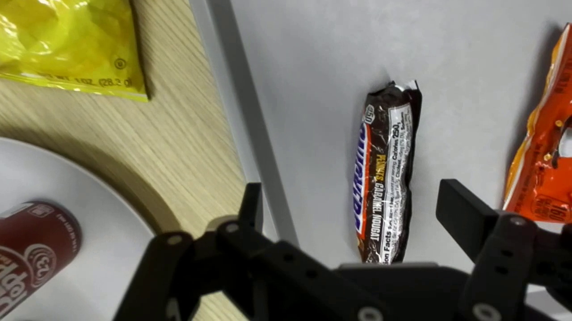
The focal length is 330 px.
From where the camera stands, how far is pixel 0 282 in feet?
0.599

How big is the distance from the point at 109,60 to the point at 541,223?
0.984ft

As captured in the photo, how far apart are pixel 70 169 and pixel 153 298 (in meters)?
0.191

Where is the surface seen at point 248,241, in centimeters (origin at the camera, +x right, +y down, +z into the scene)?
(-1.3, 2.7, 10.3)

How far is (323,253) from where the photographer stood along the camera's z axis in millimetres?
244

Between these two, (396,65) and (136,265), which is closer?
(396,65)

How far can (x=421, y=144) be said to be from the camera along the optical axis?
0.705 ft

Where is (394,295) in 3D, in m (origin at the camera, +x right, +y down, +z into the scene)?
(0.027, 0.035, 0.082)

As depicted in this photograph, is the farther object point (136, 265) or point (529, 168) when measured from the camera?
point (136, 265)

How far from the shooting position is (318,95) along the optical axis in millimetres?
209

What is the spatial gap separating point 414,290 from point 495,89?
0.169m

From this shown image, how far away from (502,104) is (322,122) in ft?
0.369

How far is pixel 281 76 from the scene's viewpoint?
207 millimetres

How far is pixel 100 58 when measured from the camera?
0.191 metres

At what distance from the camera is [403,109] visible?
0.593 feet

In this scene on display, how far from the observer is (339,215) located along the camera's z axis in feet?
0.768

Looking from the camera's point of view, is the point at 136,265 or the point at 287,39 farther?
the point at 136,265

